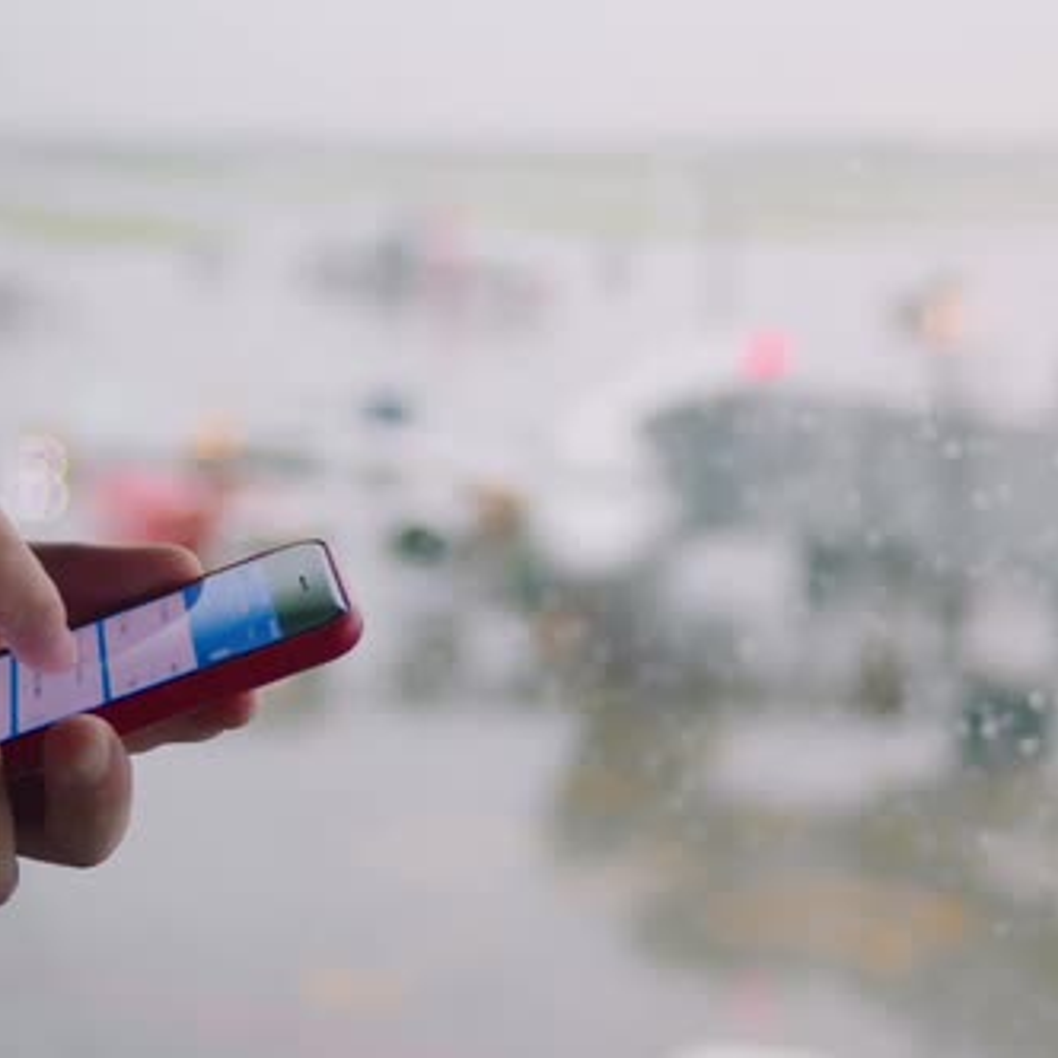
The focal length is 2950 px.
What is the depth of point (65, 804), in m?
0.67
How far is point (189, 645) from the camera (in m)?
0.72
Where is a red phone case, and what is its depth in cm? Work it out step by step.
Pixel: (208, 683)
Opposite edges: (4, 763), (358, 623)
Span in the image = sqrt((358 - 4)^2 + (763 - 623)^2) = 381 px
True span ≈ 9.1 cm
Distance from the camera = focal length * true span / span in the image = 2950 * 9.1 / 381 = 70.5 cm
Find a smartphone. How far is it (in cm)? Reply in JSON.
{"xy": [173, 651], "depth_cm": 71.6}
